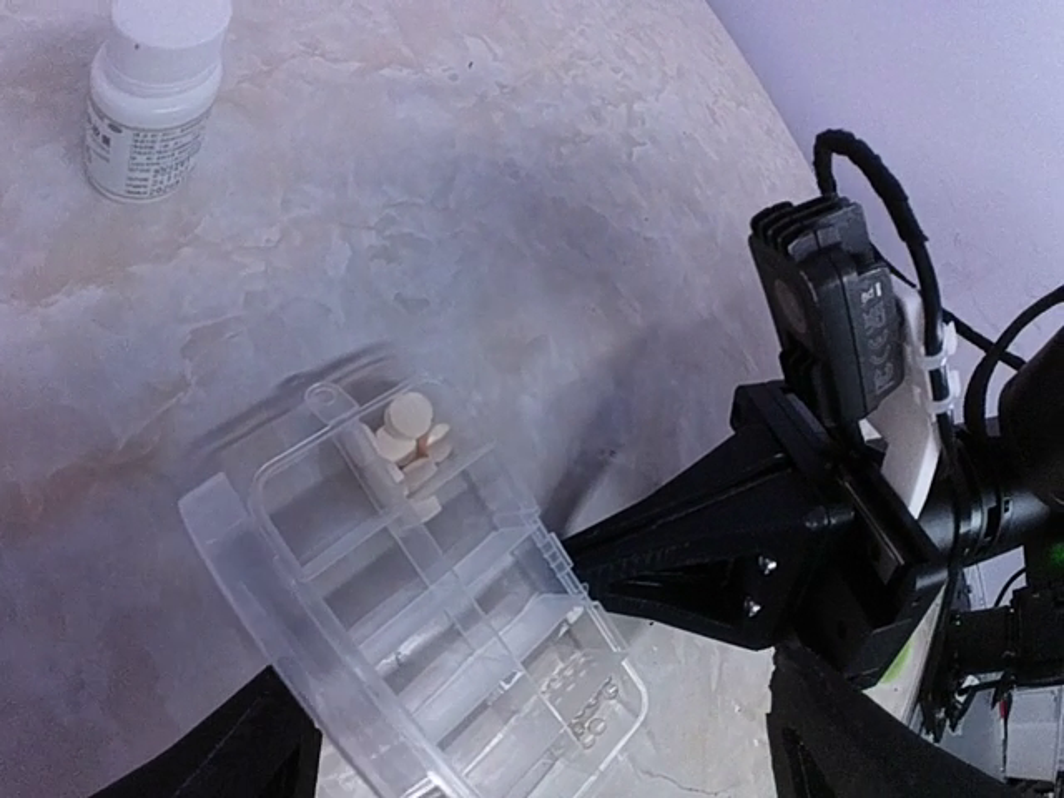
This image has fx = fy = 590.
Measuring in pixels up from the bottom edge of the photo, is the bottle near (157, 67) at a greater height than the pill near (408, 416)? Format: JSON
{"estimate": "yes"}
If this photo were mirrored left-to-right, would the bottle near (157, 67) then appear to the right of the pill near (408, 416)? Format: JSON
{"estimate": "yes"}
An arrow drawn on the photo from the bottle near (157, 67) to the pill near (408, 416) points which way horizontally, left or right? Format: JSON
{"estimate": "right"}
